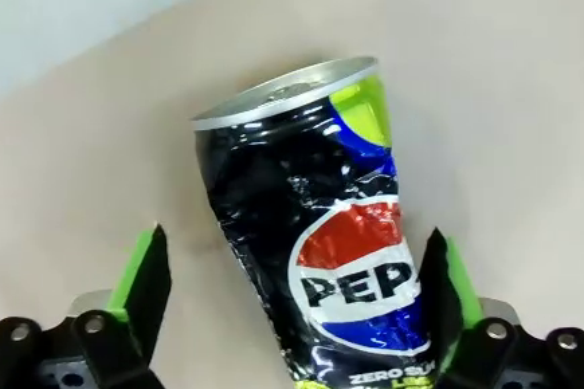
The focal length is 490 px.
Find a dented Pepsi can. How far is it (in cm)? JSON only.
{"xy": [294, 153], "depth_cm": 11.2}
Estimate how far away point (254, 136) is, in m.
0.113
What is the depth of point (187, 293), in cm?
16.8
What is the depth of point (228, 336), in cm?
17.1
